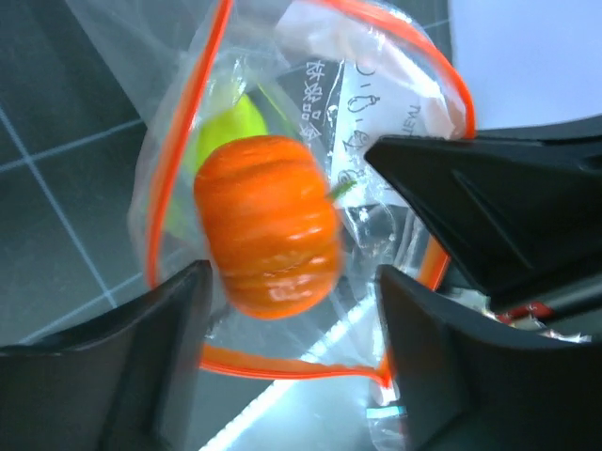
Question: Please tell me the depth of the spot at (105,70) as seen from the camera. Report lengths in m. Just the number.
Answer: 0.255

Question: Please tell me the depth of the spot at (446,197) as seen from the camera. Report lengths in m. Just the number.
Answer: 0.152

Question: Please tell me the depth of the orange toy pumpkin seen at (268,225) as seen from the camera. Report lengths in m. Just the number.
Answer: 0.148

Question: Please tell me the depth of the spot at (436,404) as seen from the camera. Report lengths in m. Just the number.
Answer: 0.098

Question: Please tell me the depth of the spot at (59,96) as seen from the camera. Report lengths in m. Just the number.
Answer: 0.240

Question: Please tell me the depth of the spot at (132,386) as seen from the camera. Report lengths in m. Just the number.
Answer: 0.097

